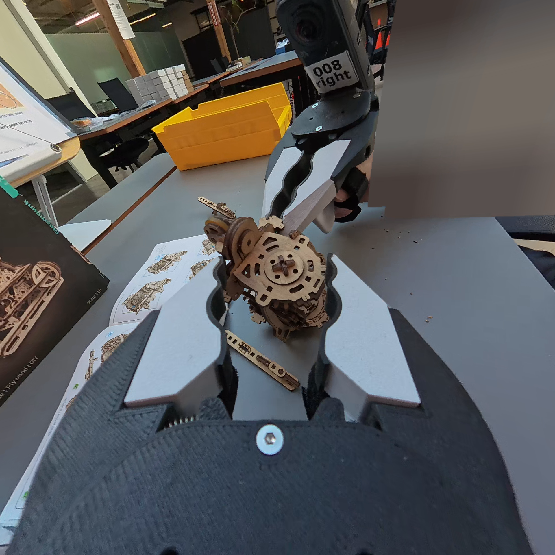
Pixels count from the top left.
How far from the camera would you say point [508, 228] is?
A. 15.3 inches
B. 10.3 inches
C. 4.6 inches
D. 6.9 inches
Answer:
A
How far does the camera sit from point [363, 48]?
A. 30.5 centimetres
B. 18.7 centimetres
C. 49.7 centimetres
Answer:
B
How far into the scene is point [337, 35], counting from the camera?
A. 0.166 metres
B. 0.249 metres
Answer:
A
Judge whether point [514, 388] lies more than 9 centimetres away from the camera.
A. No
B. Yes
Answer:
B
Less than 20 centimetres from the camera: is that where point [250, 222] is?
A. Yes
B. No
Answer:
A
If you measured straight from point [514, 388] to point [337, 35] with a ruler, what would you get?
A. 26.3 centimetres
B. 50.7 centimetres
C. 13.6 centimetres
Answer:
A
